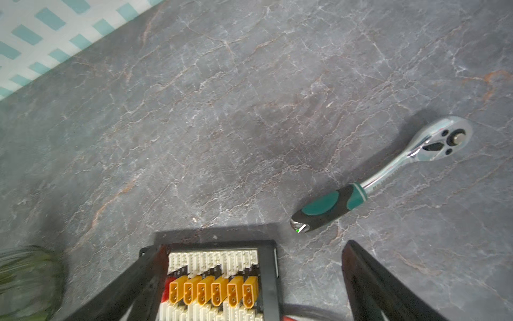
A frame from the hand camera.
Q: what's the side-to-side gap from the fingers to the ratchet
[1] left by 14.5 centimeters
[2] right by 14.5 centimeters
A: 2
Q: What is the forward (approach-axis) distance from the jaw tips to the ratchet?
[1] 6.7 centimeters
[2] 13.4 centimeters
A: 1
Q: In this wrist-cam shot, should you move up or down to point straight at the ratchet?
[1] down
[2] up
A: 2
